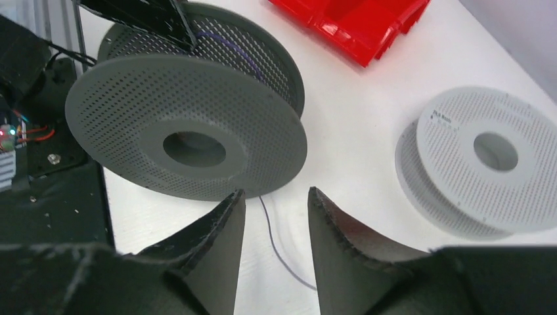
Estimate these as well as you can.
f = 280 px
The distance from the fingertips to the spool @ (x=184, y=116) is 101 millimeters.
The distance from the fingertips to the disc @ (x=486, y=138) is 344 millimeters.
